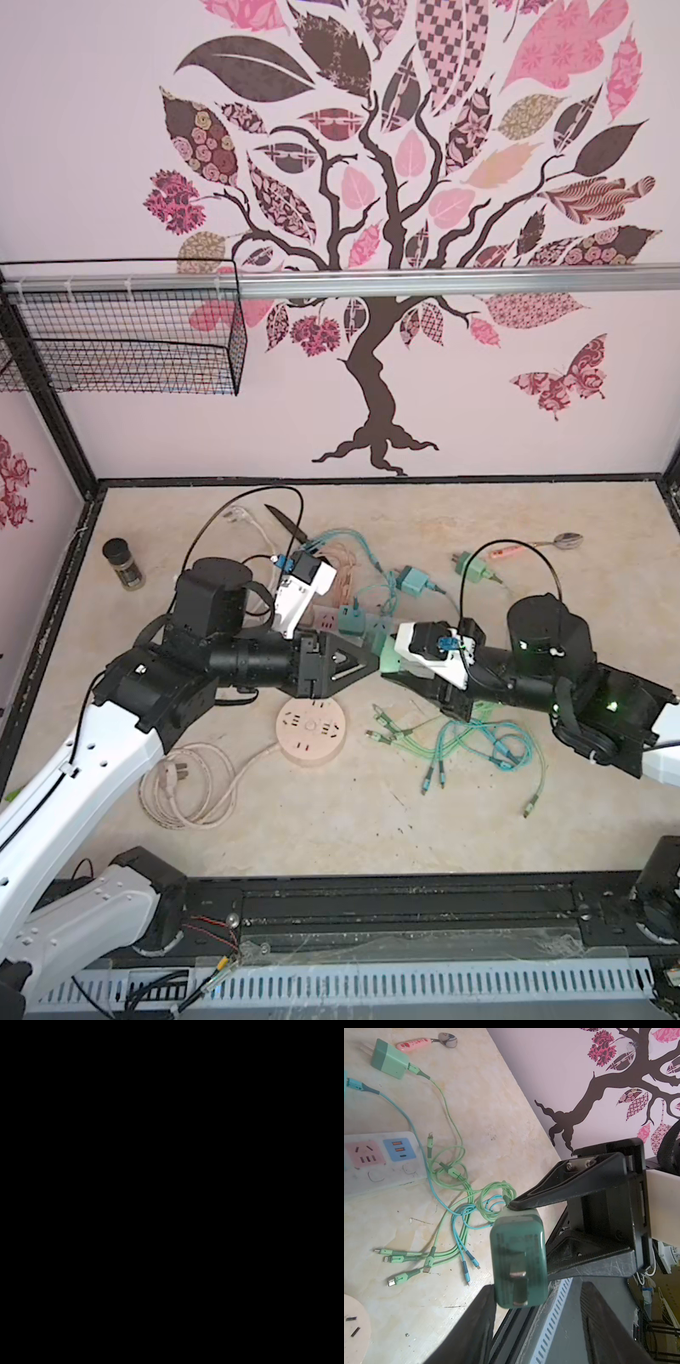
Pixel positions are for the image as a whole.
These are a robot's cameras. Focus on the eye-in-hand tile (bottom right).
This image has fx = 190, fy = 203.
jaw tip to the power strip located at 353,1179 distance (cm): 28
